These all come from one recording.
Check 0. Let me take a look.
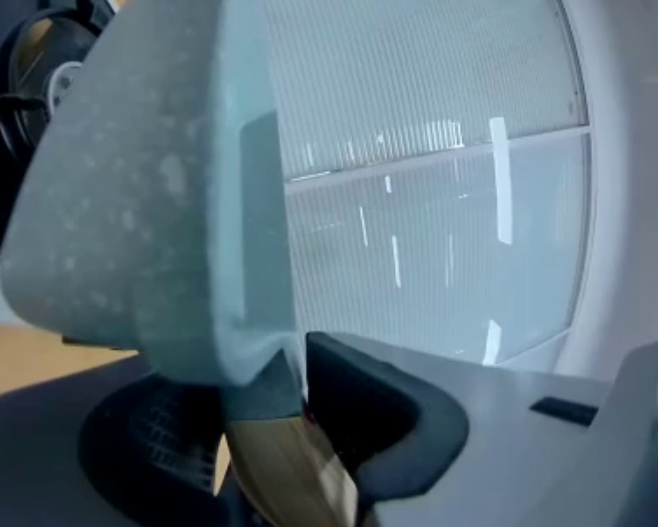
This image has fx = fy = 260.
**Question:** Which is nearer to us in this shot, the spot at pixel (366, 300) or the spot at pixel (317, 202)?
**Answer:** It's the spot at pixel (317, 202).

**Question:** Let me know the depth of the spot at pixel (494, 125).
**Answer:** About 0.828m.

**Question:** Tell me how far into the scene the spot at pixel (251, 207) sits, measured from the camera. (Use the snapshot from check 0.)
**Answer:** About 0.147m.

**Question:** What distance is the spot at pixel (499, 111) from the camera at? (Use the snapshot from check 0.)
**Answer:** I'd estimate 0.812m.

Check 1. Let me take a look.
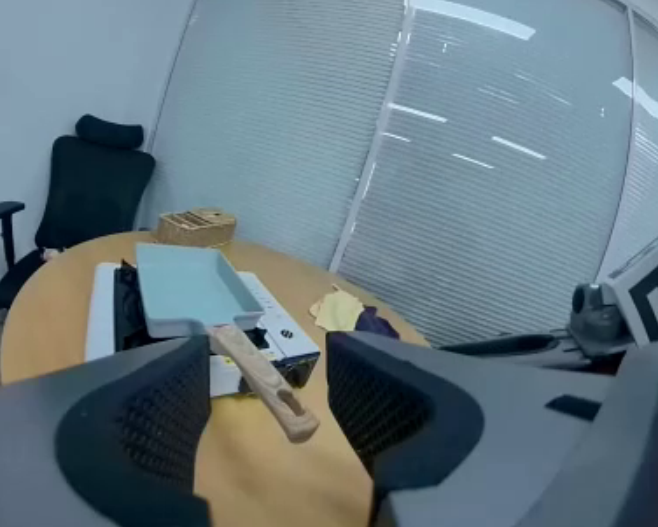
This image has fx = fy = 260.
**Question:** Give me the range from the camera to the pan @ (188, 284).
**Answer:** Estimated at 0.376m.

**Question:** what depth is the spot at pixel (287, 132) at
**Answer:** That's 0.914m.

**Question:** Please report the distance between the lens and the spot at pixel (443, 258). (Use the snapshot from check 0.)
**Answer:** The depth is 0.993m.

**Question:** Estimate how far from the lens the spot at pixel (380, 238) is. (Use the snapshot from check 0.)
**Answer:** Its depth is about 0.916m.

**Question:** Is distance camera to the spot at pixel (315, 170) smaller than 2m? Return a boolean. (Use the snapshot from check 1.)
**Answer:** True

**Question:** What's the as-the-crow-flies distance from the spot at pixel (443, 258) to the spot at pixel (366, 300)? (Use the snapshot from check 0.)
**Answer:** I get 0.322m.

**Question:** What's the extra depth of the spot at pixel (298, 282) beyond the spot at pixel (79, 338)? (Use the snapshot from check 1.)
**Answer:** Just about 0.547m.

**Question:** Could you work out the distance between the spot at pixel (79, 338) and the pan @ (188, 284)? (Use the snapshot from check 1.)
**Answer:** About 0.186m.

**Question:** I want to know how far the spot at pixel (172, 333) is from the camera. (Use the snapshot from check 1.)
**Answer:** The camera is 0.264m from the spot at pixel (172, 333).

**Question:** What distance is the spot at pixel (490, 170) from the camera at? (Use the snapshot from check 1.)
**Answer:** Approximately 0.866m.

